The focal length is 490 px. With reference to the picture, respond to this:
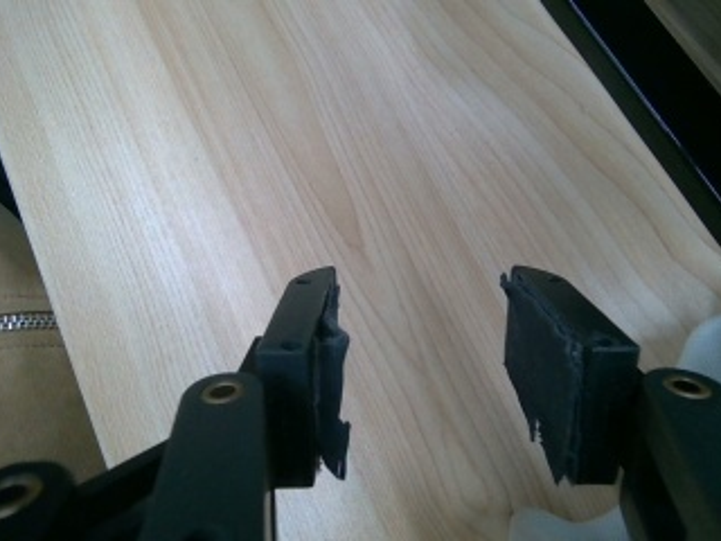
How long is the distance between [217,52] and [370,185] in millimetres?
99

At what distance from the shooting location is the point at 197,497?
51 millimetres

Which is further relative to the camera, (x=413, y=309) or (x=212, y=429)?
(x=413, y=309)

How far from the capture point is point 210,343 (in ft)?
0.63

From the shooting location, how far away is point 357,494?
0.17 meters

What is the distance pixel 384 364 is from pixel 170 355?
83 millimetres

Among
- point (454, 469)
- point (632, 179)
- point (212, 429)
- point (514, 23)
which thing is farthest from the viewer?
point (514, 23)

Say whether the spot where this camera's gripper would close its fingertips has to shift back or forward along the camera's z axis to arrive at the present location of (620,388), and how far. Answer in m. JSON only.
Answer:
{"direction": "back", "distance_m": 0.042}

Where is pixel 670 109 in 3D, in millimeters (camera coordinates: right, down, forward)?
(123, -64, 188)

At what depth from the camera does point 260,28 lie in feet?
0.75

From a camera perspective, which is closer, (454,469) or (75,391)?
(454,469)

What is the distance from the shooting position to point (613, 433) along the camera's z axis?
0.238 ft

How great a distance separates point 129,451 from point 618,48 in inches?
9.85

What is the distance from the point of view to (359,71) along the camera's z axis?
218mm

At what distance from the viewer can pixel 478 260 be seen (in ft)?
0.62

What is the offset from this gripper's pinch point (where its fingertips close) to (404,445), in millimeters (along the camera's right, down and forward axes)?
(2, 56, 64)

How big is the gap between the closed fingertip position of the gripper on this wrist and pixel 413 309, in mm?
77

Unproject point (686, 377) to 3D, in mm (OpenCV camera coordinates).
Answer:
(47, 15, 68)

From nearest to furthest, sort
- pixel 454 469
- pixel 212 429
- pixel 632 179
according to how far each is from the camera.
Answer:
1. pixel 212 429
2. pixel 454 469
3. pixel 632 179

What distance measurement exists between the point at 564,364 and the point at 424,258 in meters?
0.12

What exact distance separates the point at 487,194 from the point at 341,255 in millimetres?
64

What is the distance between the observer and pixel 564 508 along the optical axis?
165 mm

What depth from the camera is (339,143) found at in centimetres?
20.9

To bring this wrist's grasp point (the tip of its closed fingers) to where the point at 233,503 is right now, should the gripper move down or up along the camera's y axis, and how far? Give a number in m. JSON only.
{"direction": "down", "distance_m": 0.017}

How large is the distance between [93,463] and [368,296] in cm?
12.8

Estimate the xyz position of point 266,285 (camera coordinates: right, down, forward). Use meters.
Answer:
(-0.037, 0.006, 0.196)

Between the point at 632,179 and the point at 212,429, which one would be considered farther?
the point at 632,179
